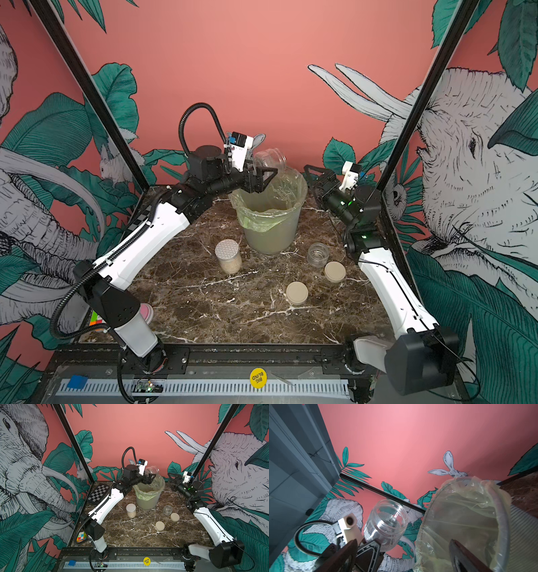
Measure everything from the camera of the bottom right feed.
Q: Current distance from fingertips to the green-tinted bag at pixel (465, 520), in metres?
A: Approximately 0.351 metres
